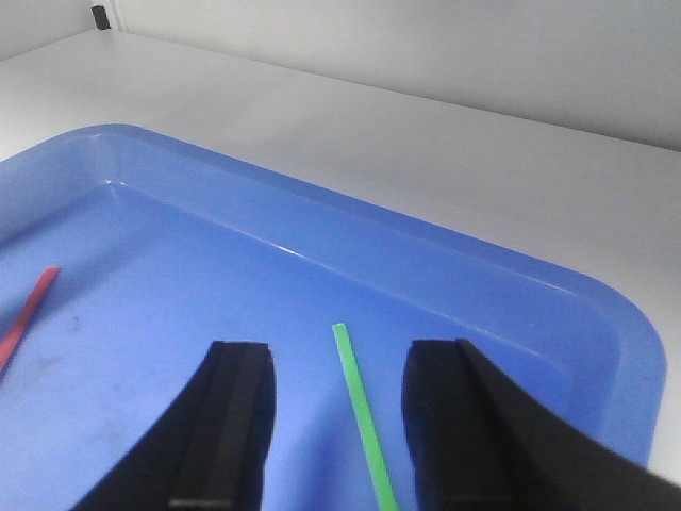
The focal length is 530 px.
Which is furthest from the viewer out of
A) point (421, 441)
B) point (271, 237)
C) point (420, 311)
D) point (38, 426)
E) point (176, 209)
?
point (176, 209)

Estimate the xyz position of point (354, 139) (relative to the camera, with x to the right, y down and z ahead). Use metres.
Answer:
(0.010, -0.070, 0.370)

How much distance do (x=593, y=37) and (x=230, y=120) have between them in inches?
9.98

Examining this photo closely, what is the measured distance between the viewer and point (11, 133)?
1.310 feet

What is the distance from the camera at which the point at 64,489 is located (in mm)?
178

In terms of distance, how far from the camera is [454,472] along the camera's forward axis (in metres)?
0.070

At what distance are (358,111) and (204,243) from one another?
0.184m

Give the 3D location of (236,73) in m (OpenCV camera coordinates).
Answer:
(-0.093, -0.149, 0.475)

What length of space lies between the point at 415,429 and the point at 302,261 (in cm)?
17.7

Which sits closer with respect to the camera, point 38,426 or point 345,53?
point 38,426

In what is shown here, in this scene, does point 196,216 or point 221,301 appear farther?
point 196,216

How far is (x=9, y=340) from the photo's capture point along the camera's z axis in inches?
9.00

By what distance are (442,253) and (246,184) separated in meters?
0.110

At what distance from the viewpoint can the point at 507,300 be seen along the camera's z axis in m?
0.216

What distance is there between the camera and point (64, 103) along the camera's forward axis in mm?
439

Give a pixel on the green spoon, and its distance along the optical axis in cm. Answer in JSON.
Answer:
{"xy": [362, 411], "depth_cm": 19.8}

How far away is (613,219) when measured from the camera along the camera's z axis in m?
0.289

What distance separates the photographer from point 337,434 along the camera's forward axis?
19.2cm
